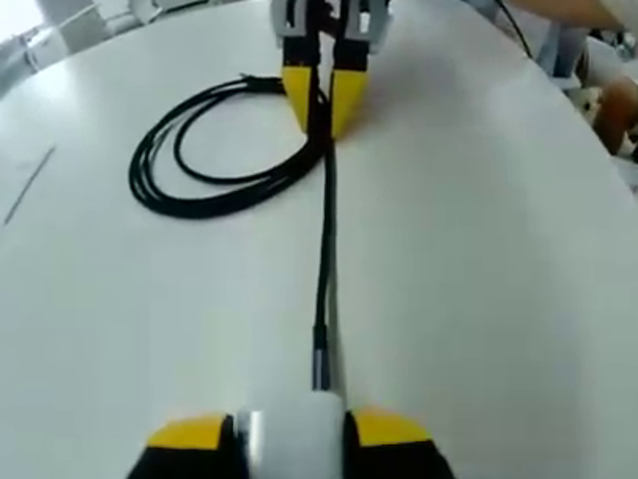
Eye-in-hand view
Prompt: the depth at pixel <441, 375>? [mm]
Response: 130 mm

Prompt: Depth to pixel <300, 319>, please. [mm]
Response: 151 mm

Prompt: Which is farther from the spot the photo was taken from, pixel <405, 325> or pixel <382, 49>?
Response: Pixel <382, 49>

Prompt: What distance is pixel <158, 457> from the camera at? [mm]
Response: 68 mm

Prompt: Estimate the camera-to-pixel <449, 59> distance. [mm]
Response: 305 mm

